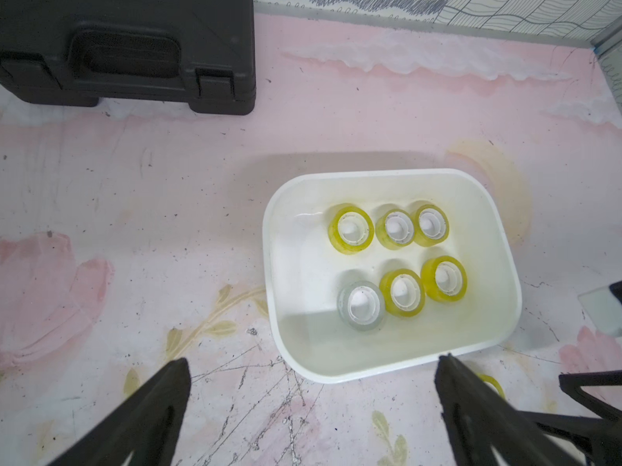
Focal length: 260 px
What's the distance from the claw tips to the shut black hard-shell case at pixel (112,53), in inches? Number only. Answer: 12.9
